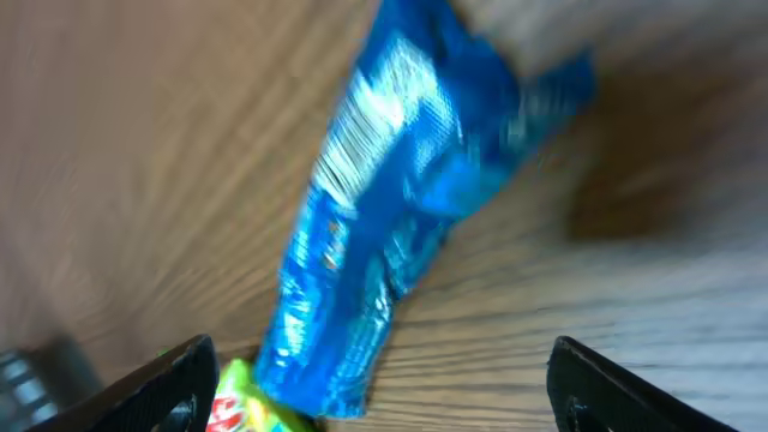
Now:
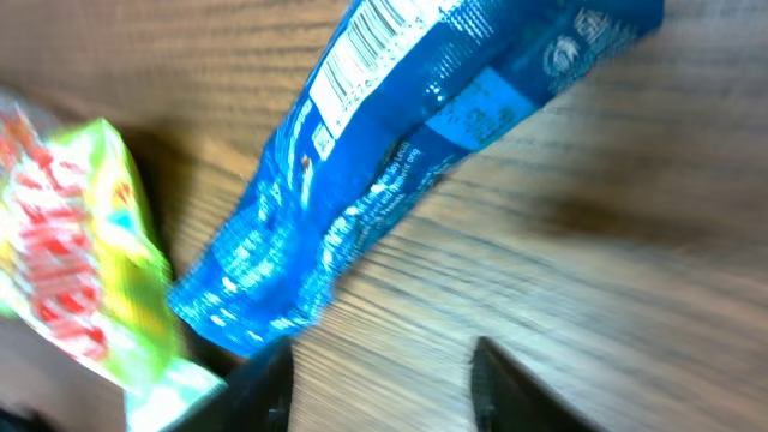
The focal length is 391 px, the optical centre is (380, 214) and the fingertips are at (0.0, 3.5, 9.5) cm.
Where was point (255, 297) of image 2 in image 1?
out of view
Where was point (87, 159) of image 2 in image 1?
[234, 391]
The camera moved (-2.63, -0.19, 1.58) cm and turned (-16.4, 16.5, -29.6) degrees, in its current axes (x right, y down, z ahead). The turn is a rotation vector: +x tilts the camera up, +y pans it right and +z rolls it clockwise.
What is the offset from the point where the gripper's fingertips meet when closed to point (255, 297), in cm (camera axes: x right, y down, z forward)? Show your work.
Match in image 1: out of view, so can't triangulate
Depth by eye ≈ 13.8 cm
Right of the camera = (x - centre x) * depth / focal length = (255 - 380) * 13.8 / 391 = -4.4 cm
Down from the camera = (y - centre y) * depth / focal length = (297 - 214) * 13.8 / 391 = 2.9 cm
From the fingertips = (right, down, depth) - fingertips = (-4.4, 2.9, 13.8) - (0.0, 3.5, 9.5) = (-4.4, -0.6, 4.3) cm
Between the fingers? no
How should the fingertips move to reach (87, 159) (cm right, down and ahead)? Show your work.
Match in image 1: (234, 391)
Lens distortion: small
With the camera's turn undone = (234, 391) rotated by (16.4, -16.5, 29.6) degrees = (51, 158)
Parallax in x = 51 - 87 = -36 px
Pixels from centre = 51 - 380 = -329 px
Depth = (focal length * move right - pixels from centre * move ahead) / parallax = (391 * (-2.63) - (-329) * 1.58) / (-36) = (-1028.33 - (-519.82)) / (-36) = -508.51 / (-36) = 14.1 cm
Right of the camera ≈ -10.7 cm
Down from the camera ≈ -2.0 cm
From the fingertips = (right, down, depth) - fingertips = (-10.7, -2.0, 14.1) - (0.0, 3.5, 9.5) = (-10.7, -5.5, 4.6) cm
Between the fingers? no
